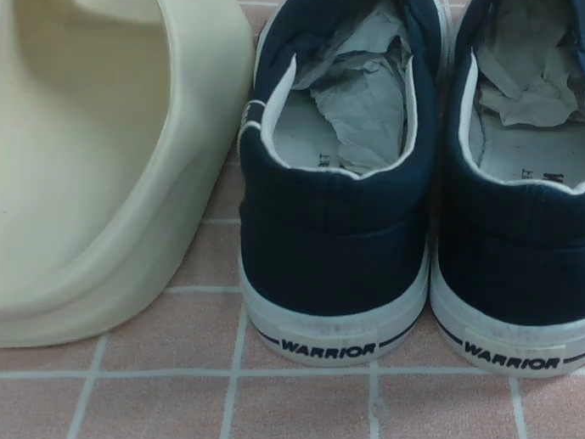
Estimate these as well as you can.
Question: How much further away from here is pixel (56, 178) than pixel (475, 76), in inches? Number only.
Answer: 2.7

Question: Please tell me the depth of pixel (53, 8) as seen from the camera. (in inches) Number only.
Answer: 15.1

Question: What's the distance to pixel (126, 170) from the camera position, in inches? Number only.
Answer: 13.2

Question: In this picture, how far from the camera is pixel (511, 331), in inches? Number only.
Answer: 9.6

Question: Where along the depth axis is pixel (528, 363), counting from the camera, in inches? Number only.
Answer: 10.0

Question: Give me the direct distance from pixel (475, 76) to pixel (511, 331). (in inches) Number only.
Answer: 3.5

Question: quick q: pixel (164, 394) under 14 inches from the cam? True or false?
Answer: True.

